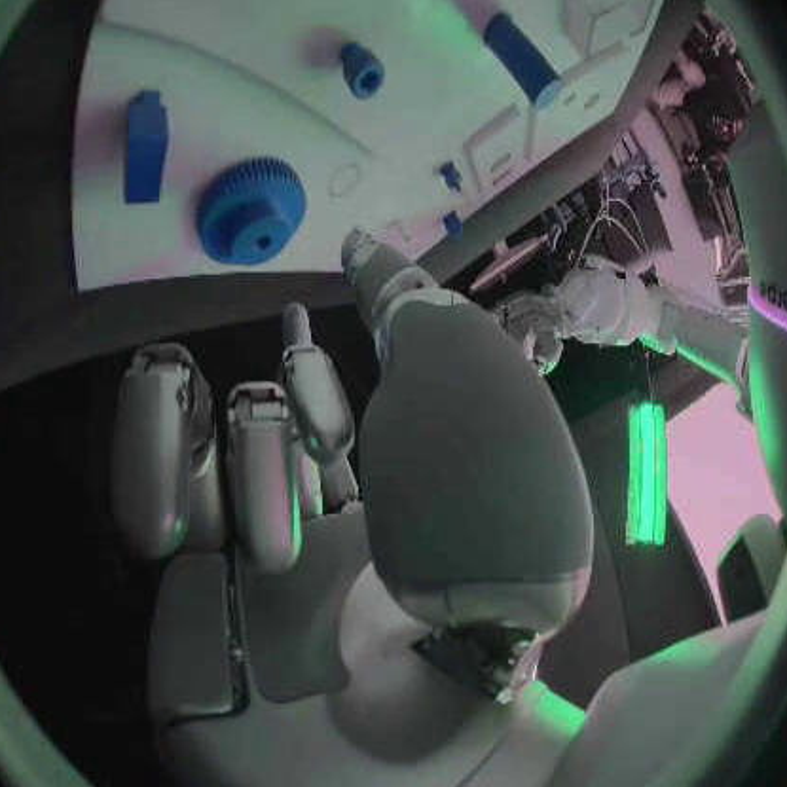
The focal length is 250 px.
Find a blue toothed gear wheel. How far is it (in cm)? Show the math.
Position in the image: (253, 209)
Edges: (251, 160), (251, 264)
Span in pixels = 264 - 160 = 104 px
Real span ≈ 4.7 cm
Distance = focal length · real span / span in pixels = 250 · 4.7 / 104 = 11.3 cm
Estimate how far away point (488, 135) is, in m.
0.16
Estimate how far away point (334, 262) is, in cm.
24.9
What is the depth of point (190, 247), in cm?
12.2
